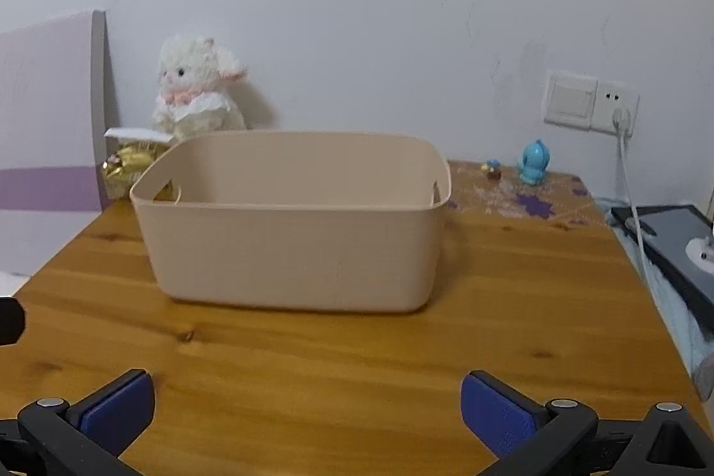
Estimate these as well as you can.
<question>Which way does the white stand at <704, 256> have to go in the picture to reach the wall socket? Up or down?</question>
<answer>Up</answer>
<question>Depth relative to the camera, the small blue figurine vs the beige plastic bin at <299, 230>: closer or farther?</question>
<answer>Farther</answer>
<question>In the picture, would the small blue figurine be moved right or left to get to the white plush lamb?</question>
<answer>Left</answer>
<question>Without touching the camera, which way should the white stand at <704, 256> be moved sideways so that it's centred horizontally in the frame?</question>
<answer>Left</answer>
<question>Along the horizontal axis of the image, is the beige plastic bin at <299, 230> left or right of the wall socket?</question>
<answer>Left</answer>
